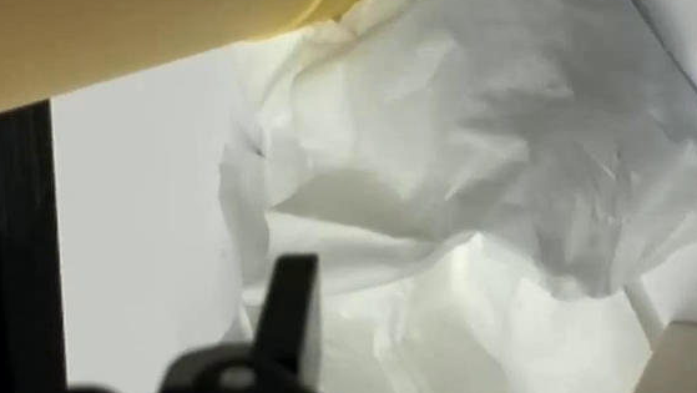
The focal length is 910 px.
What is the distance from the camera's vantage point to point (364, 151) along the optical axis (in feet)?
1.060

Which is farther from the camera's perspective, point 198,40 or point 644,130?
point 644,130

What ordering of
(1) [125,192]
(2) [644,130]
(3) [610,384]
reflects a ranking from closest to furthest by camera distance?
(2) [644,130]
(3) [610,384]
(1) [125,192]

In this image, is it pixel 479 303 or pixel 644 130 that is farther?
pixel 479 303

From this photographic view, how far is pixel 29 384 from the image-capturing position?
1.824 m

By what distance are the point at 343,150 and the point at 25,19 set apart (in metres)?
0.146

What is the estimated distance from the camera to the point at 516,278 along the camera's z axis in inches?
14.15

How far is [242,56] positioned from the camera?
0.393m

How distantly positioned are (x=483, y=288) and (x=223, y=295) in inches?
5.46

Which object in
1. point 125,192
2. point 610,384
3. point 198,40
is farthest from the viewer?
point 125,192

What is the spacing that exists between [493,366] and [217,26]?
189mm

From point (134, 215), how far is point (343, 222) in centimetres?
17.0

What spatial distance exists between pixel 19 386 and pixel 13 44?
5.860ft

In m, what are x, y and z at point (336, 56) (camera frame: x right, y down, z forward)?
(-0.004, -0.051, 0.332)

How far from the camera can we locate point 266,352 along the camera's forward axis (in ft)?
0.410

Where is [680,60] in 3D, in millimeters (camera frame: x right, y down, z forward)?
(113, -46, 305)

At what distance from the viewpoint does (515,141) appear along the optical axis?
0.312 metres

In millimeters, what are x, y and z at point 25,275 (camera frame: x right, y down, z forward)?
(-593, 145, 1720)

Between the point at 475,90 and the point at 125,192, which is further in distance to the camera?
the point at 125,192

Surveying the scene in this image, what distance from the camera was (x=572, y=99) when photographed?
312 mm

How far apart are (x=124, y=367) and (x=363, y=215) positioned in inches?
9.00

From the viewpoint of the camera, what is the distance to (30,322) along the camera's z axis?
5.778ft

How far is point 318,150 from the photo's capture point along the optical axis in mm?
332
